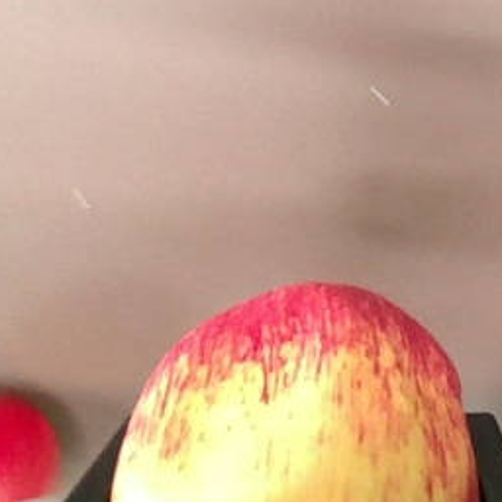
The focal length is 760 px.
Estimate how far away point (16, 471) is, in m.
0.348
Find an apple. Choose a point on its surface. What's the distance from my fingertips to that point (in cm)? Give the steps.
Where the fingertips would meet: pixel (311, 448), depth ~ 16.4 cm
Apple: pixel (299, 481), depth ~ 10.7 cm
Ahead = object depth - fingertip depth = 10.7 - 16.4 = -5.7 cm
Right of the fingertips ~ 0.2 cm
Down from the fingertips ~ -1.7 cm
Total distance = sqrt(ahead**2 + right**2 + down**2) = sqrt((-5.7)**2 + 0.2**2 + (-1.7)**2) = 6.0 cm
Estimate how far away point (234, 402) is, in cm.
11.7
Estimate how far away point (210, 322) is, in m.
0.141
